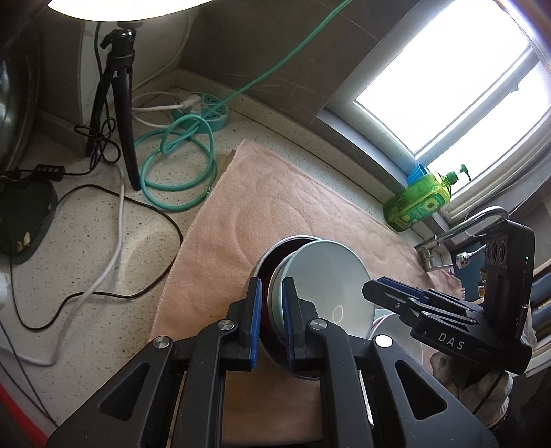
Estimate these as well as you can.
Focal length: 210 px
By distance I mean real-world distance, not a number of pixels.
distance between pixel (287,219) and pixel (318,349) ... 247 mm
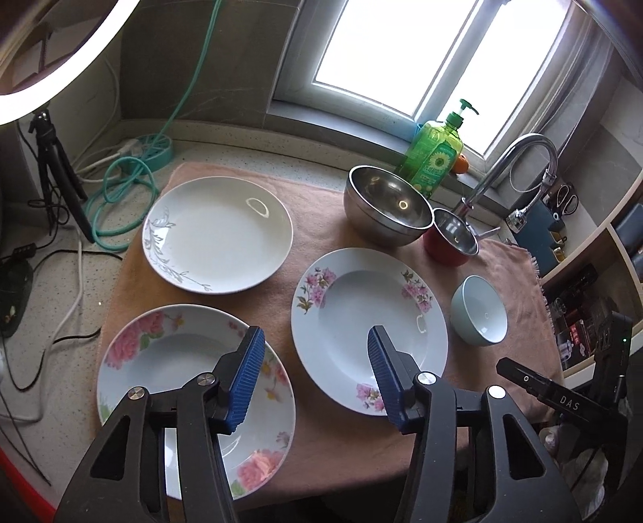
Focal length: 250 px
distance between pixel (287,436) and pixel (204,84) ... 568 mm
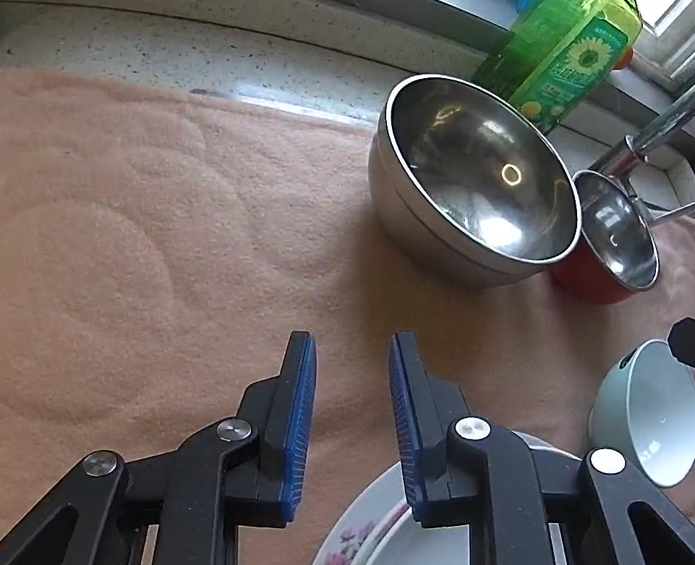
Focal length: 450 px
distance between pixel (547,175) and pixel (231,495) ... 288 mm
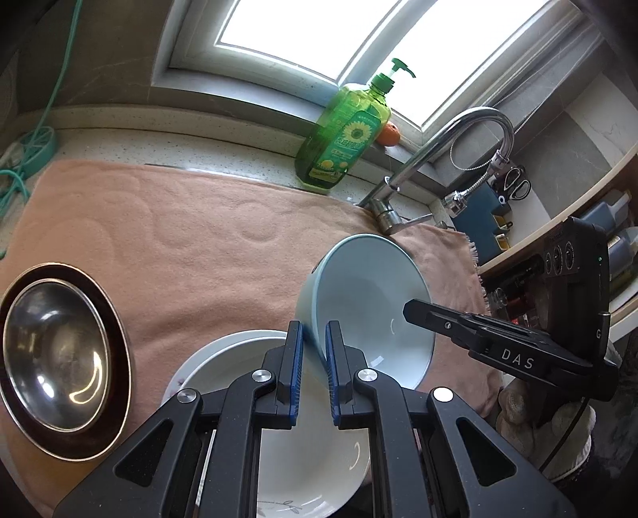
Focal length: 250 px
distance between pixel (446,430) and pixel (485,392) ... 554 mm
